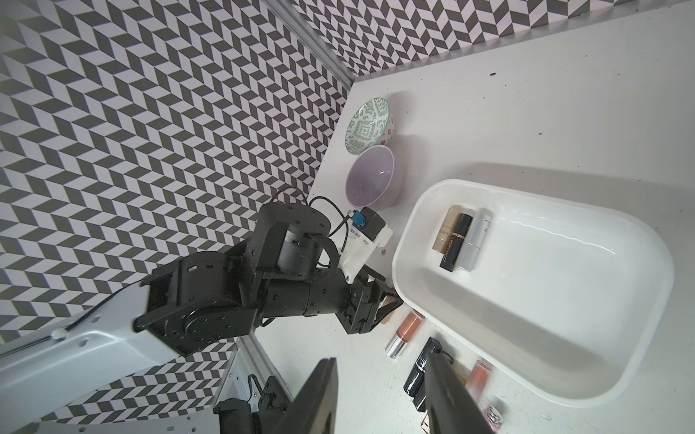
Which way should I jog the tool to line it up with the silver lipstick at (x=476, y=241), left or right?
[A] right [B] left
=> A
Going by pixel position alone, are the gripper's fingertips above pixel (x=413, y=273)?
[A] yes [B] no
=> B
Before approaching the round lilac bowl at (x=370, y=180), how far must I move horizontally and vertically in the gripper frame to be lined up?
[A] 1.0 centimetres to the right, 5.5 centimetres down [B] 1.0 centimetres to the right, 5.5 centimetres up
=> A
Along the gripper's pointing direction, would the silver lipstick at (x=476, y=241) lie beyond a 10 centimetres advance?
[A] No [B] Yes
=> B
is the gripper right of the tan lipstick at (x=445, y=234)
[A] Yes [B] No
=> B
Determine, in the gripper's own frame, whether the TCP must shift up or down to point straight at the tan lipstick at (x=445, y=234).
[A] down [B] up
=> A
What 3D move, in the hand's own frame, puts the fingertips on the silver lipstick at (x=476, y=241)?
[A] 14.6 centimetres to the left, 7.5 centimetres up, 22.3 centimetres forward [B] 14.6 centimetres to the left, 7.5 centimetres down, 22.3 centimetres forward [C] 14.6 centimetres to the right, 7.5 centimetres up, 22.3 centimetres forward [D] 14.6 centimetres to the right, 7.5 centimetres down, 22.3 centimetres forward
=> D
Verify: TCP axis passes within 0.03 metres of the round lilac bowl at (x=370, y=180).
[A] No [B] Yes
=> A
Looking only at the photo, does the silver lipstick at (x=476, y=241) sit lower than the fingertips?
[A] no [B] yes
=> A
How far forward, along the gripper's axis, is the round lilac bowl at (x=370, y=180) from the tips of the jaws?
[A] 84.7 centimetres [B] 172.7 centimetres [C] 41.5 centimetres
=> C
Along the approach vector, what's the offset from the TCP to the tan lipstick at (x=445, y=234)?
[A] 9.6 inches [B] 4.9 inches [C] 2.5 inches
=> A
